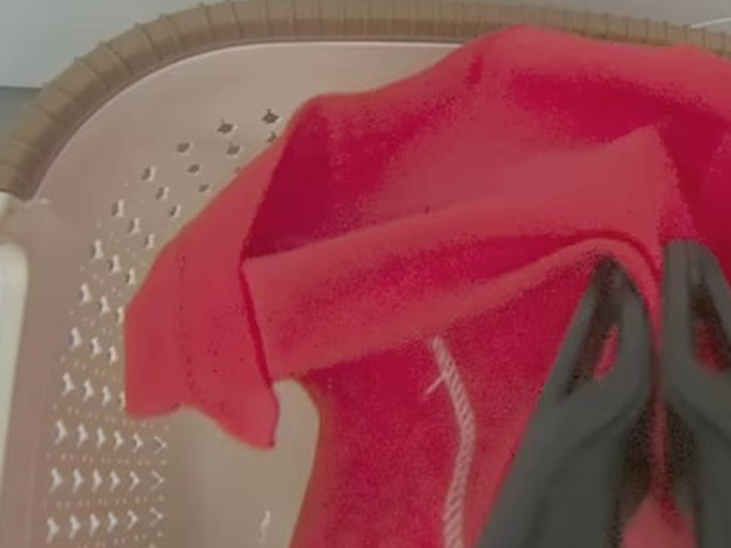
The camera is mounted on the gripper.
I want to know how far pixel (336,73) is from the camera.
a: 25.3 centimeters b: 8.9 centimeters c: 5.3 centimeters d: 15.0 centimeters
a: 25.3 centimeters
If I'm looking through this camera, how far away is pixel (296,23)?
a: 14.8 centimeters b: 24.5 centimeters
b: 24.5 centimeters
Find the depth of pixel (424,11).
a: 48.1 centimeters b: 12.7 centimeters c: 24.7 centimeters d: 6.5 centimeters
c: 24.7 centimeters
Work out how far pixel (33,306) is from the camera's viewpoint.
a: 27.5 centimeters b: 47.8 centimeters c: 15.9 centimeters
a: 27.5 centimeters
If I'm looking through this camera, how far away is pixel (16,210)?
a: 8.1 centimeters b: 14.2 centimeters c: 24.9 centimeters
c: 24.9 centimeters
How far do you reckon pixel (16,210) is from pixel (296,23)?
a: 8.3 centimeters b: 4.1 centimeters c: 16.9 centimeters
a: 8.3 centimeters
